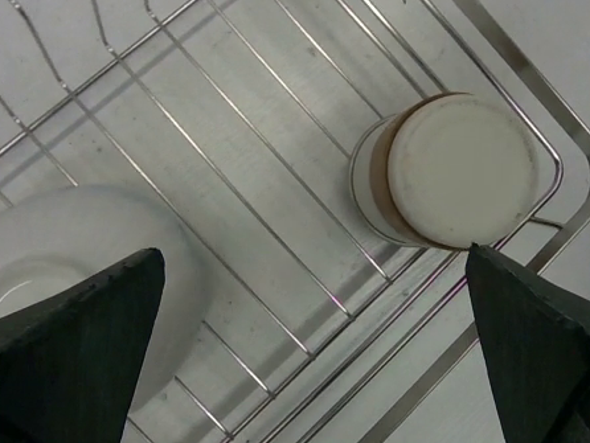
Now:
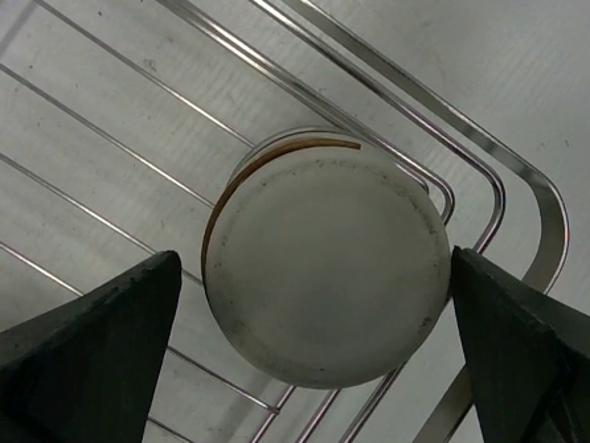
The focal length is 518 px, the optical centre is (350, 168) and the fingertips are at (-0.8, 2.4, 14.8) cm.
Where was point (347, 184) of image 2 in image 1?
[476, 115]
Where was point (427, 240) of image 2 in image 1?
[525, 161]
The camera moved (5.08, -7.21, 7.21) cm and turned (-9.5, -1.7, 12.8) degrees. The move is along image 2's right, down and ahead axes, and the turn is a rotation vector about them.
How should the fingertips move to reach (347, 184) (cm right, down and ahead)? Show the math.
Same point in image 1: (476, 115)
Lens distortion: small
Corrected for the turn = (476, 115) rotated by (9.5, 1.7, -12.8) degrees = (472, -4)
Disparity in y = -4 - 184 = -188 px
Pixels from centre = -4 - 168 = -172 px
Depth = (focal length * move down - pixels from centre * move ahead) / disparity = (518 * (-7.21) - (-172) * 7.21) / (-188) = (-3734.78 - (-1240.12)) / (-188) = -2494.66 / (-188) = 13.3 cm
Right of the camera = (x - centre x) * depth / focal length = (347 - 350) * 13.3 / 518 = -0.1 cm
Down from the camera = (y - centre y) * depth / focal length = (184 - 168) * 13.3 / 518 = 0.4 cm
Offset = (right, down, depth) - fingertips = (-0.1, 0.4, 13.3) - (-0.8, 2.4, 14.8) = (0.7, -2.0, -1.5) cm
Between the fingers? no
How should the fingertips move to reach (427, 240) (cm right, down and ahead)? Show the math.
Same point in image 1: (525, 161)
Lens distortion: small
Corrected for the turn = (525, 161) rotated by (9.5, 1.7, -12.8) degrees = (531, 32)
Disparity in y = 32 - 240 = -208 px
Pixels from centre = 32 - 168 = -136 px
Depth = (focal length * move down - pixels from centre * move ahead) / disparity = (518 * (-7.21) - (-136) * 7.21) / (-208) = (-3734.78 - (-980.56)) / (-208) = -2754.22 / (-208) = 13.2 cm
Right of the camera = (x - centre x) * depth / focal length = (427 - 350) * 13.2 / 518 = 2.0 cm
Down from the camera = (y - centre y) * depth / focal length = (240 - 168) * 13.2 / 518 = 1.8 cm
Offset = (right, down, depth) - fingertips = (2.0, 1.8, 13.2) - (-0.8, 2.4, 14.8) = (2.8, -0.6, -1.6) cm
Between the fingers? maybe
